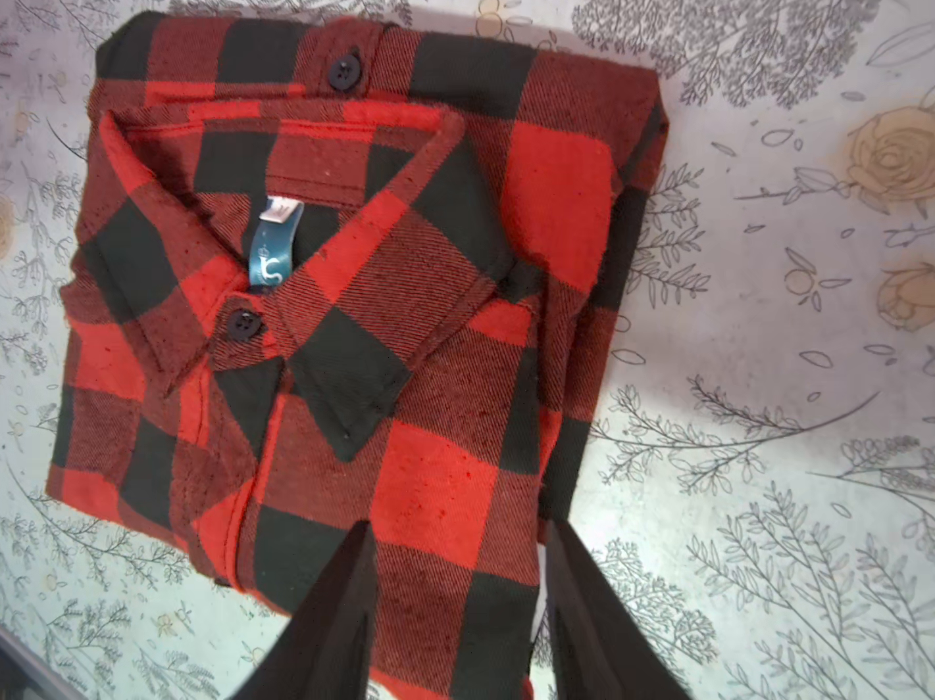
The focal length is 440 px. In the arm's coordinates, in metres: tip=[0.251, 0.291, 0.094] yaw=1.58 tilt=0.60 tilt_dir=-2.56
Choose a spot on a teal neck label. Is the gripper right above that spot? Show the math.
Teal neck label: at (274, 245)
Spot straight below the gripper: (506, 475)
Gap right in the picture ~ -0.085 m
Gap up in the picture ~ 0.070 m
Picture right, in the arm's axes = (cos(yaw), sin(yaw)) = (cos(1.58), sin(1.58)) = (-0.009, 1.000)
Picture up, in the arm's axes = (-sin(yaw), cos(yaw)) = (-1.000, -0.009)
Move = gap right * picture right + gap up * picture up = -0.085 * (-0.009, 1.000) + 0.070 * (-1.000, -0.009) = (-0.069, -0.086) m
New position = tip + move = (0.251, 0.291) + (-0.069, -0.086) = (0.182, 0.205) m
Length of the move = sqrt((-0.069)**2 + (-0.086)**2) = 0.110 m
Lined up (within 0.02 m)? 0.110 >= 0.02, so no
